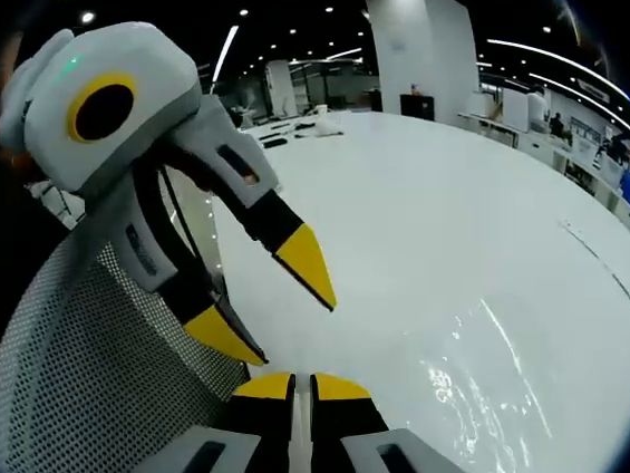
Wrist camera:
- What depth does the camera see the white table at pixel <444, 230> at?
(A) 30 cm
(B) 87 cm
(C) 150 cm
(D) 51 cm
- A
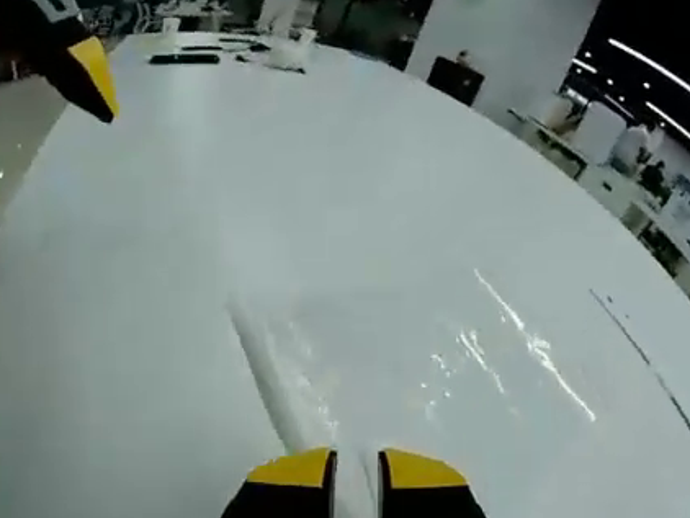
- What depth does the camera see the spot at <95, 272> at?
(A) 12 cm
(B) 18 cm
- B
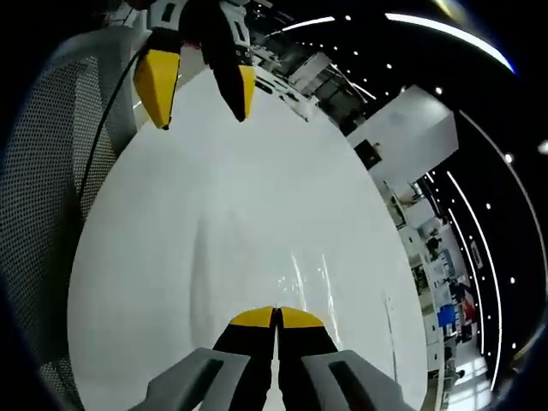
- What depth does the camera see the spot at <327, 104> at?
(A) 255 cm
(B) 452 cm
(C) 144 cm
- B
